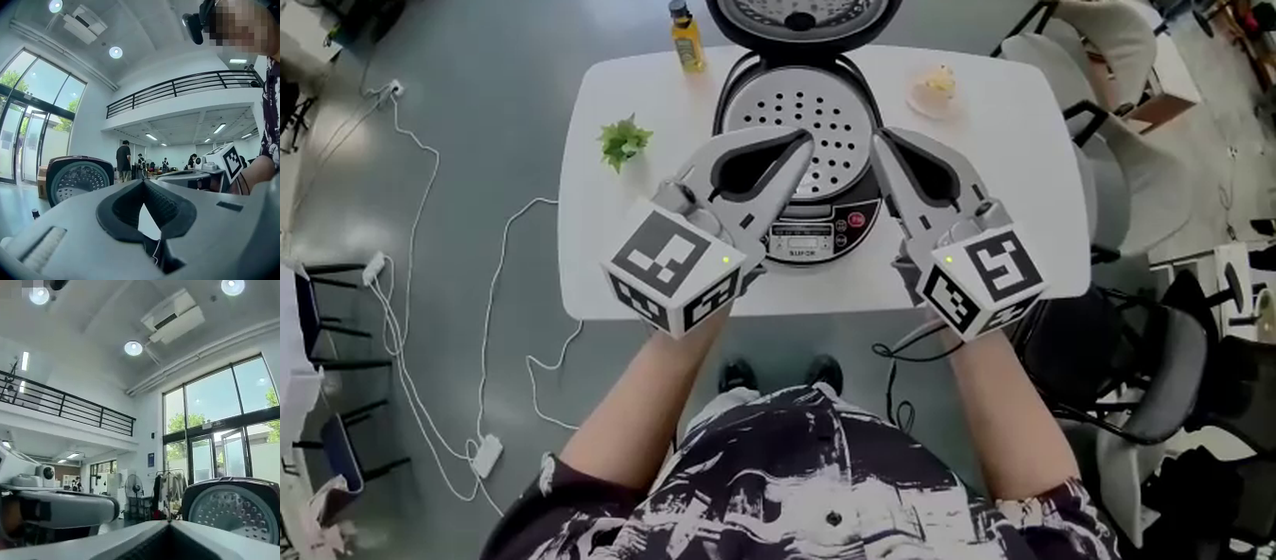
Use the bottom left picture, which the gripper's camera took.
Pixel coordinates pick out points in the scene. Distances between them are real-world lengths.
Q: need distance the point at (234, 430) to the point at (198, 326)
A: 3.4 metres
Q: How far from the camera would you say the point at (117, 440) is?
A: 4.8 metres
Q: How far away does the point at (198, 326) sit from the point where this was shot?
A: 4.0 metres
